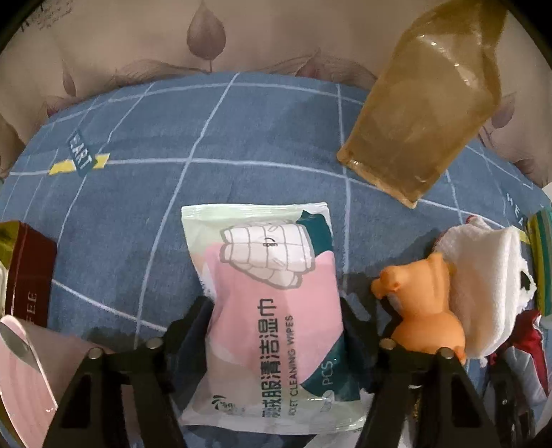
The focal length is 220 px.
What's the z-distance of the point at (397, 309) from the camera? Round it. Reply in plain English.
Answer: Somewhere near 0.10 m.
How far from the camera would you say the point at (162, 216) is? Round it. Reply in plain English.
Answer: About 0.14 m from the camera.
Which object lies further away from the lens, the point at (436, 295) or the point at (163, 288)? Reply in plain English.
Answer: The point at (163, 288) is more distant.
